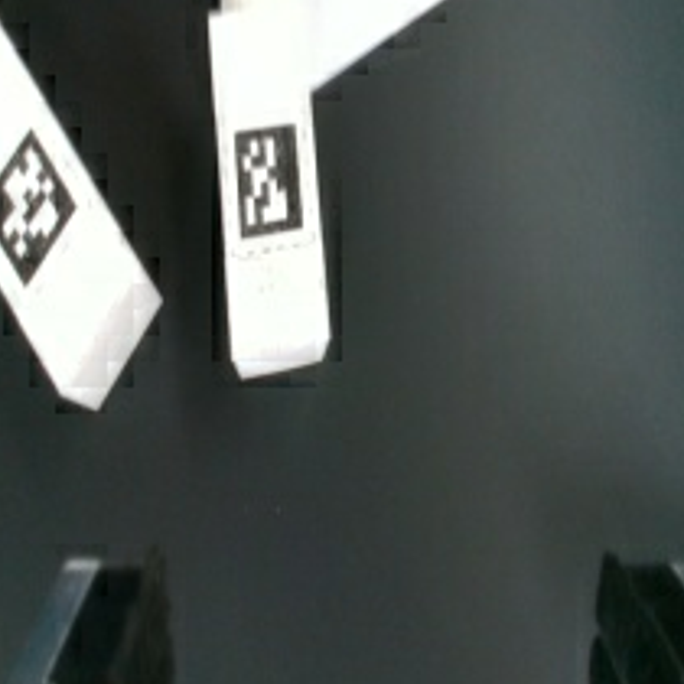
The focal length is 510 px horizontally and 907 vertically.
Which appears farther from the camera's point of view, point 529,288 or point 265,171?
point 529,288

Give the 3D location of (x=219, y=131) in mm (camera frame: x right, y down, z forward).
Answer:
(-38, -37, 162)

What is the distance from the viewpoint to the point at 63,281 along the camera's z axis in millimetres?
153

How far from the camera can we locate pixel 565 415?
197mm

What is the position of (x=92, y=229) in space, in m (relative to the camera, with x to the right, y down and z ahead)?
(-0.075, -0.019, 0.156)

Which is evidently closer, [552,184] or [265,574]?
[265,574]

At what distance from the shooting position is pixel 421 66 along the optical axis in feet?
0.669

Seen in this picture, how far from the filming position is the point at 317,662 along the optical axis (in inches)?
7.06

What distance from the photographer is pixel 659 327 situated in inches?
8.06

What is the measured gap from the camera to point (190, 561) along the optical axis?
17.8cm

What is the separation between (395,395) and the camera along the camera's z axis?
19.1 centimetres

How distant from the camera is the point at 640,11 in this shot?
21.7 cm

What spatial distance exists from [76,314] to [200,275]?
4.5 centimetres

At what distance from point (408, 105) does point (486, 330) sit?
58 mm

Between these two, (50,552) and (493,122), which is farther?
(493,122)

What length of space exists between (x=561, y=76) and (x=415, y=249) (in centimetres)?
7.5

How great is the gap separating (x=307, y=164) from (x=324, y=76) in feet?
0.143

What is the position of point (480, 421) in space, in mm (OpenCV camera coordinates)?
(52, 17, 193)

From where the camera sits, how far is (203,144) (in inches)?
7.57

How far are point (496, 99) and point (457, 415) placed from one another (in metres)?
0.074

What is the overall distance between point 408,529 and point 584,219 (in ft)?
0.328
